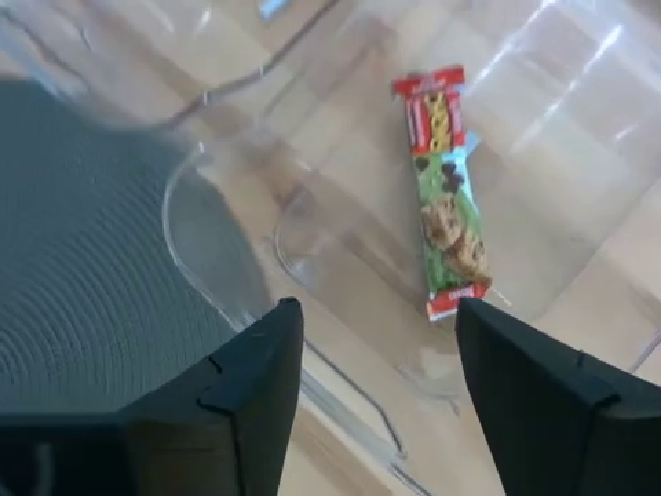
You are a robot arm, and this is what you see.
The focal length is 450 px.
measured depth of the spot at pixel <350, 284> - 250 mm.
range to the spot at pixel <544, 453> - 71 mm.
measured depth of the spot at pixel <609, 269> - 239 mm.
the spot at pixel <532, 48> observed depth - 253 mm.
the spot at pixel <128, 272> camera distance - 260 mm.
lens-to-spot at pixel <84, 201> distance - 267 mm.
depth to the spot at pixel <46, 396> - 258 mm.
